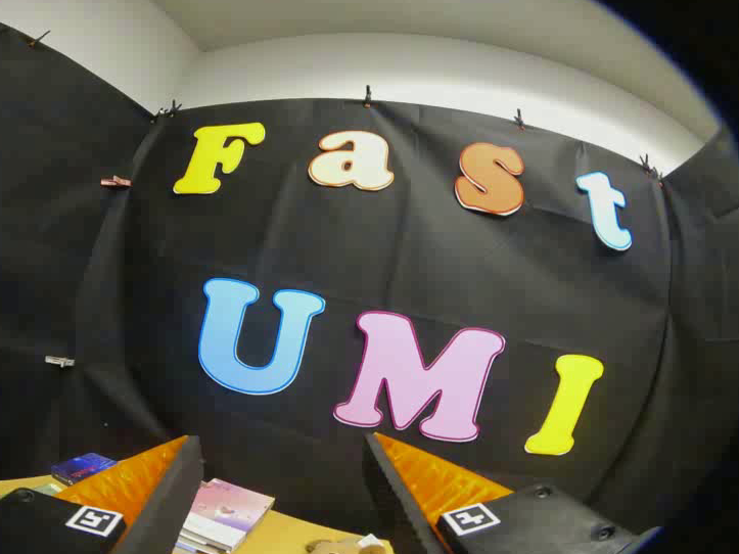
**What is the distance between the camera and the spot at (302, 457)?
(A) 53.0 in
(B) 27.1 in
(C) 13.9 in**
(B)

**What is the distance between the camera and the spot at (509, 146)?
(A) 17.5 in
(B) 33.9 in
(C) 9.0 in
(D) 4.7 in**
(B)

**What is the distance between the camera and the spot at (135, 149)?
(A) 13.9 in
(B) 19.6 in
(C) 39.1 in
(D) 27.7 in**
(C)

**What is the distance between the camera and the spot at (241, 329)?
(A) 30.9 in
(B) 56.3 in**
(A)

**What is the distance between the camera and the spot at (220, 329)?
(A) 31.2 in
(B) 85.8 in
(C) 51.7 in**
(A)

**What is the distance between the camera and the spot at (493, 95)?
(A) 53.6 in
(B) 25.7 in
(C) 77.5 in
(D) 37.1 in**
(D)

